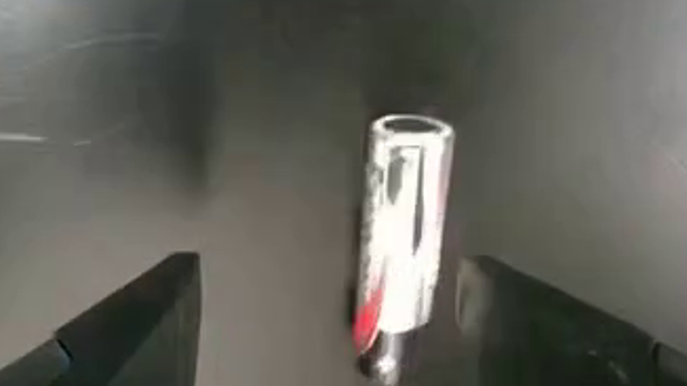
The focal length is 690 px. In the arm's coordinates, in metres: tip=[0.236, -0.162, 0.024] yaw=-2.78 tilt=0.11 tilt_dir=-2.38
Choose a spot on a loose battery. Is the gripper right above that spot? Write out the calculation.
Loose battery: at (399, 241)
Where the gripper would land: (298, 212)
Gap right in the picture: about 0.018 m
Gap up in the picture: about -0.001 m
Picture right, in the arm's axes = (cos(yaw), sin(yaw)) = (cos(-2.78), sin(-2.78)) = (-0.935, -0.354)
Picture up, in the arm's axes = (-sin(yaw), cos(yaw)) = (0.354, -0.935)
Move = gap right * picture right + gap up * picture up = 0.018 * (-0.935, -0.354) + (-0.001) * (0.354, -0.935) = (-0.017, -0.005) m
New position = tip + move = (0.236, -0.162) + (-0.017, -0.005) = (0.219, -0.167) m
Distance to move = sqrt((-0.017)^2 + (-0.005)^2) = 0.018 m
Lined up (within 0.02 m)? 0.018 < 0.02, so yes
